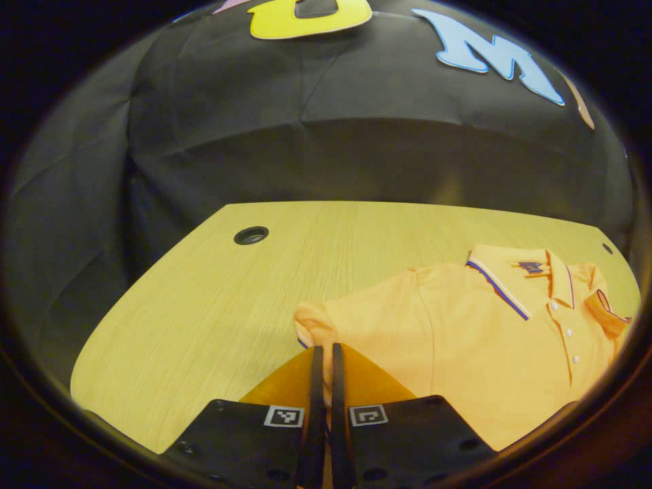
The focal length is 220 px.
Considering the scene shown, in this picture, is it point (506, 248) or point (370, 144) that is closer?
point (506, 248)

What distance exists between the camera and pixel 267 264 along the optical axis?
24.3 centimetres

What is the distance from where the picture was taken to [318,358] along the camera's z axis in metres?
0.115

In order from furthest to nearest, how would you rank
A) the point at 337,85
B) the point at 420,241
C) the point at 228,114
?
the point at 228,114 → the point at 337,85 → the point at 420,241

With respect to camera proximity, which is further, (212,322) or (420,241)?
(420,241)

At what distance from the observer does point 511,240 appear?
25.1cm

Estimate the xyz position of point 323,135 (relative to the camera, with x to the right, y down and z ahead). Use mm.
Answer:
(-5, -240, 373)

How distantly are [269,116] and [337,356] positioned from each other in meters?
0.473

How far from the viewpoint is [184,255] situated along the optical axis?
0.269 metres

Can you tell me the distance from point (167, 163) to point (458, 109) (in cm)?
73.5

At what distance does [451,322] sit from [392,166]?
1.086ft

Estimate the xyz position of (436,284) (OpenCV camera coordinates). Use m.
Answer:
(0.119, 0.048, 0.209)

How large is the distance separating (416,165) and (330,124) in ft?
0.615

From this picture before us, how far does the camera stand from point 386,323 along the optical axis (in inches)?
6.73

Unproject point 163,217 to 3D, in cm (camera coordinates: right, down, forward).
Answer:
(-53.0, -10.3, 56.0)

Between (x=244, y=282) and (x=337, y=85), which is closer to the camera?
(x=244, y=282)

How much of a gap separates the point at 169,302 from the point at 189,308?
0.033 meters

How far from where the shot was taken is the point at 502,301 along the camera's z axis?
0.172 metres

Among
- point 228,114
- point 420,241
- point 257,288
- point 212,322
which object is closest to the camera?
point 212,322

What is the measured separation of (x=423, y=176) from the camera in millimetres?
374

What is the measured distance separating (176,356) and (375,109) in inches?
19.30

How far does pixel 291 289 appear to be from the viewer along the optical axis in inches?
8.12

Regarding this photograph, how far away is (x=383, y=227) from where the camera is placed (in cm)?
30.2
